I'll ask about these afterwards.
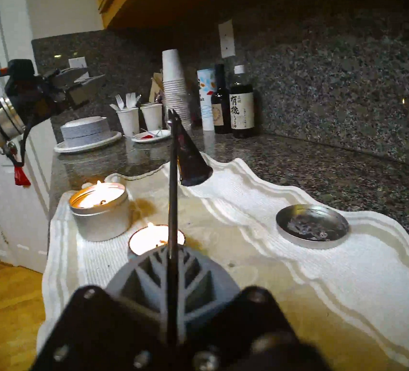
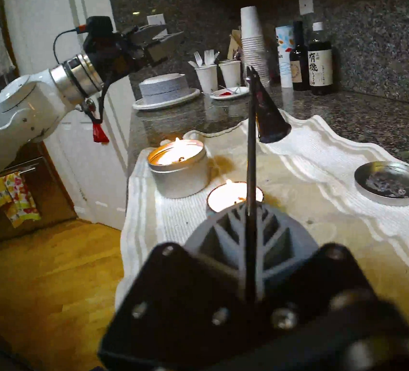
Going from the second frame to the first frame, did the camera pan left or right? right
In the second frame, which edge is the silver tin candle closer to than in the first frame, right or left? right
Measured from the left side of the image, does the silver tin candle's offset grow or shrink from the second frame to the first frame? shrink
